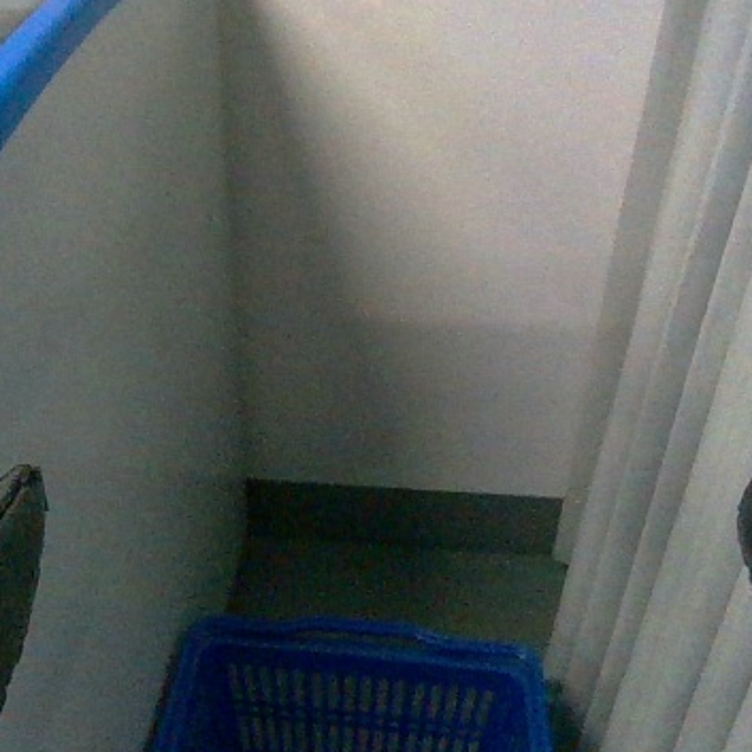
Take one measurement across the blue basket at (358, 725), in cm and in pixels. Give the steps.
Actual span ≈ 32.0 cm
Edge pixels: (158, 712), (546, 712)
Apparent span = 546 - 158 = 388 px
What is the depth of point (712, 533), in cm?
56.7
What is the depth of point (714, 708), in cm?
55.9
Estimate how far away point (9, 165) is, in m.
0.40
